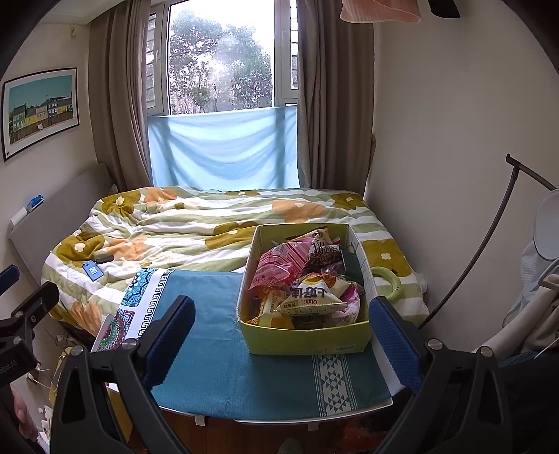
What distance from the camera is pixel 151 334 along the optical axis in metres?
0.076

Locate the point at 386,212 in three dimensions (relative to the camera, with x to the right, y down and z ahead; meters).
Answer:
(0.710, -0.166, 1.306)

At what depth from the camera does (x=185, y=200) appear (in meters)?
1.302

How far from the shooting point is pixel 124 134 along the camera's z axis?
1.157m

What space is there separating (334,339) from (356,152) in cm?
151.2

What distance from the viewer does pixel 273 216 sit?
115.5cm

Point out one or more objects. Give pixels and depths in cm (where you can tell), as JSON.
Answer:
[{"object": "box", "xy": [307, 337], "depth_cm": 32.6}, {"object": "bed", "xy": [196, 224], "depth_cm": 110.9}, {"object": "phone", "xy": [92, 270]}, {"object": "counter", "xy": [210, 356], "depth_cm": 37.7}, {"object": "green ring", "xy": [386, 283]}]

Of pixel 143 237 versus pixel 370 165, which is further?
pixel 370 165

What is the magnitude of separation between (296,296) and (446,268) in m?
0.785

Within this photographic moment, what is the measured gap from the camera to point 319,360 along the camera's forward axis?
371mm

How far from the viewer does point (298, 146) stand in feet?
4.773

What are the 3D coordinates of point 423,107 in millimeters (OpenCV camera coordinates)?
(723, -657, 743)

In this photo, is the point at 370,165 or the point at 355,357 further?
the point at 370,165

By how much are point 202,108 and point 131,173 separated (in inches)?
30.34

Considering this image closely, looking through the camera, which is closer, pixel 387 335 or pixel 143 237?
pixel 387 335

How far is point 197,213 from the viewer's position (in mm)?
1180

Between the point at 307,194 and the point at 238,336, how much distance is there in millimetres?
1162

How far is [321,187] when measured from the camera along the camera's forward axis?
1632 millimetres
